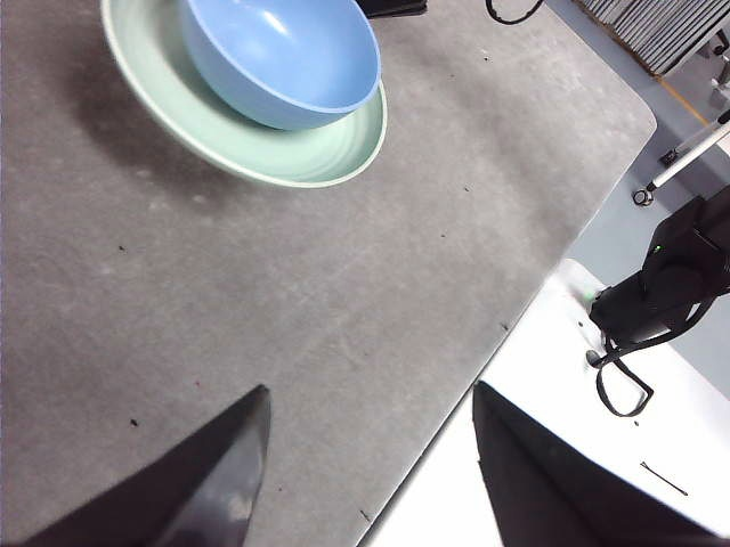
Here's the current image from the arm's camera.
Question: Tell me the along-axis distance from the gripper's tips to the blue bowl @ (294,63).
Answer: ~0.371 meters

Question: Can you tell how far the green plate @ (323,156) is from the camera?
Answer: ~0.427 meters

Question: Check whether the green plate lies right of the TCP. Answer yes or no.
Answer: No

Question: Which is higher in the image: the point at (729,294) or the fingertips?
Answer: The point at (729,294)

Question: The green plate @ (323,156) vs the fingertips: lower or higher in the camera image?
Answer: Higher

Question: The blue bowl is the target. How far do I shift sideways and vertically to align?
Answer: Left by 0.068 meters, up by 0.085 meters

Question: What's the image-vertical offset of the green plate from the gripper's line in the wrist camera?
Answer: Up by 0.013 meters

